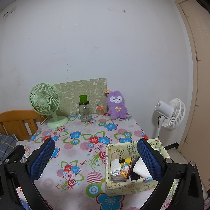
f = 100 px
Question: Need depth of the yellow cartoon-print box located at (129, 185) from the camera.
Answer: Around 0.174 m

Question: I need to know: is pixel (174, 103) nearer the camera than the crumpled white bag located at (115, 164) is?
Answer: No

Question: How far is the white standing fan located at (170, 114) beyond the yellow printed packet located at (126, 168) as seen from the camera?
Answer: Around 0.459 m

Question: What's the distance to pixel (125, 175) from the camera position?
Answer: Around 0.225 m

